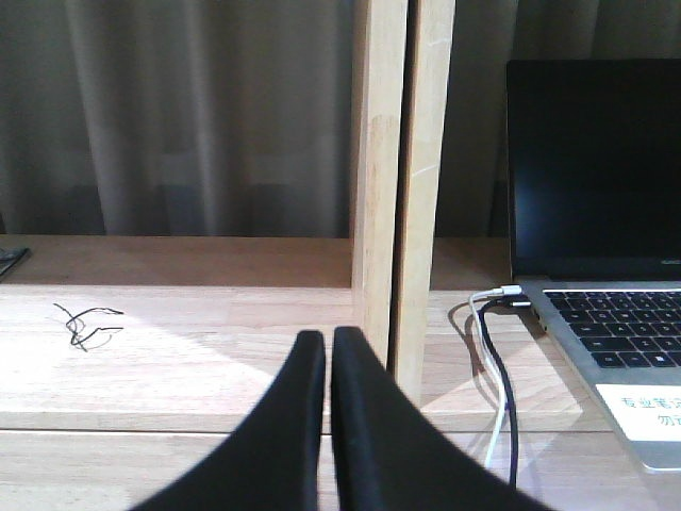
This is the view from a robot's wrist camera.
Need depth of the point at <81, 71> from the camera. 24.4 in
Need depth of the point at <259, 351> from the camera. 16.0 in
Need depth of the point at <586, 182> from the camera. 20.4 in
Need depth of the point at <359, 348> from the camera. 4.1 in
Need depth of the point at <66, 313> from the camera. 18.0 in
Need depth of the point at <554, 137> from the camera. 20.5 in
